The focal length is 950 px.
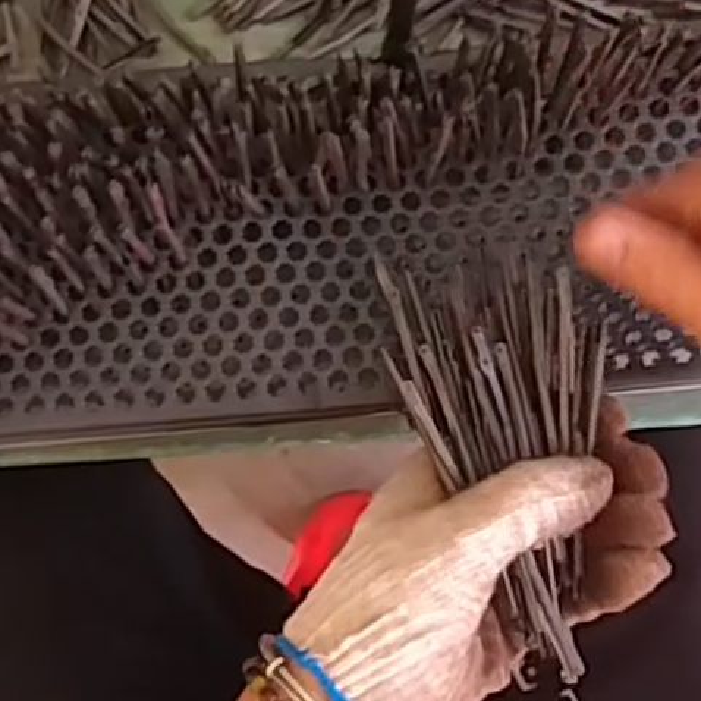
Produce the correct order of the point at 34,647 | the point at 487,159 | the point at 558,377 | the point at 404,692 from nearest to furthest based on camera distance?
the point at 404,692, the point at 558,377, the point at 487,159, the point at 34,647

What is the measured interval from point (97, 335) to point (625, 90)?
0.756 ft

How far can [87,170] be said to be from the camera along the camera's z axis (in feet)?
1.10

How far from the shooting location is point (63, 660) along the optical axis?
535mm

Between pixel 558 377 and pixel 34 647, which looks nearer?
pixel 558 377

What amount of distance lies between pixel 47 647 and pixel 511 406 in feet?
1.10

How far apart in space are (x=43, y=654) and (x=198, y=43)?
13.64 inches

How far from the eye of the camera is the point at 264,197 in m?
0.37

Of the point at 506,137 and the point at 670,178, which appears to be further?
the point at 506,137

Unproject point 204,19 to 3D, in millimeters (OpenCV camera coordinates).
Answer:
(-73, -165, 464)

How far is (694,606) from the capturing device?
1.529 ft

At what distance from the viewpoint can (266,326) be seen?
364mm

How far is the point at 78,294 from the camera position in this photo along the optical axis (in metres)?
0.37

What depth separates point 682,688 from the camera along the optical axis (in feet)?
1.50

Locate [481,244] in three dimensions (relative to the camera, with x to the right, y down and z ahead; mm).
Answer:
(51, -42, 374)

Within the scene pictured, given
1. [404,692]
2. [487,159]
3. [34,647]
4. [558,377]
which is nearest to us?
[404,692]

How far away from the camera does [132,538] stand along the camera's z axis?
22.70 inches

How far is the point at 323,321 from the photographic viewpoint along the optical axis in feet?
1.20

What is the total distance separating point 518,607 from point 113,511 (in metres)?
0.31

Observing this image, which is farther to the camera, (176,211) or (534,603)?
(176,211)

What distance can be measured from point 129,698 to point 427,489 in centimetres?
30.3

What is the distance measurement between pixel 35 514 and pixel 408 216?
11.75 inches

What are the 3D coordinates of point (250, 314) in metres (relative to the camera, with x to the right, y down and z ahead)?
(-0.039, -0.014, 0.364)
